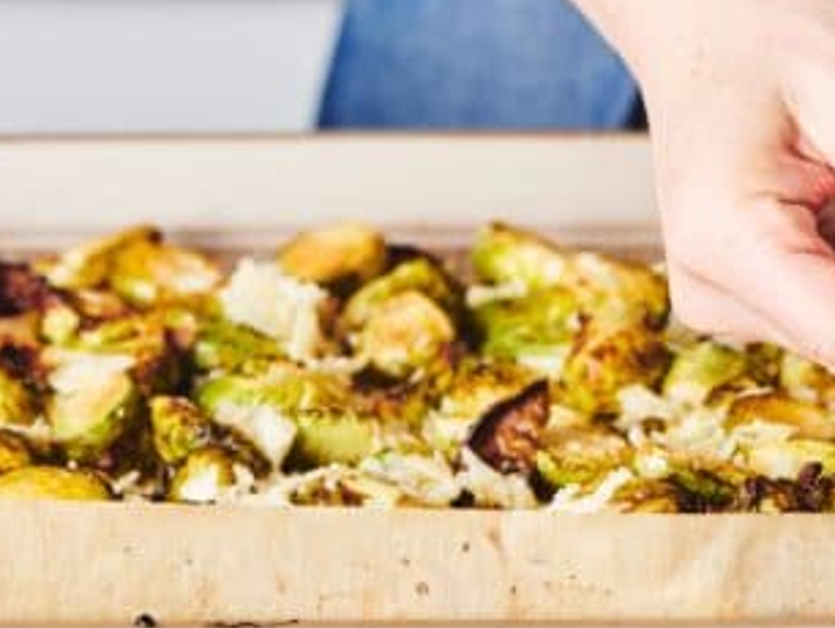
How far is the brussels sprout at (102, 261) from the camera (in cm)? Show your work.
Opposite edges: (45, 279), (164, 238)
Physical size ≈ 6.3 cm
Apparent size = √((164 − 45)² + (279 − 238)²) = 126 px
Focal length ≈ 2540 px
Depth = focal length × physical size ÷ apparent size = 2540 × 6.3 ÷ 126 = 127.0 cm
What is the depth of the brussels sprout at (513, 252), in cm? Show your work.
Opposite edges: (471, 245), (566, 274)
Physical size ≈ 4.9 cm
Apparent size = √((566 − 471)² + (274 − 245)²) = 99 px
Depth = focal length × physical size ÷ apparent size = 2540 × 4.9 ÷ 99 = 125.7 cm
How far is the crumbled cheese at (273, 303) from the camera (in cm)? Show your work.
Opposite edges: (225, 282), (327, 343)
Physical size ≈ 5.8 cm
Apparent size = √((327 − 225)² + (343 − 282)²) = 119 px
Depth = focal length × physical size ÷ apparent size = 2540 × 5.8 ÷ 119 = 123.8 cm
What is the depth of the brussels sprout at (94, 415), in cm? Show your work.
Opposite edges: (94, 354), (94, 462)
Physical size ≈ 4.9 cm
Apparent size = 462 − 354 = 108 px
Depth = focal length × physical size ÷ apparent size = 2540 × 4.9 ÷ 108 = 115.2 cm
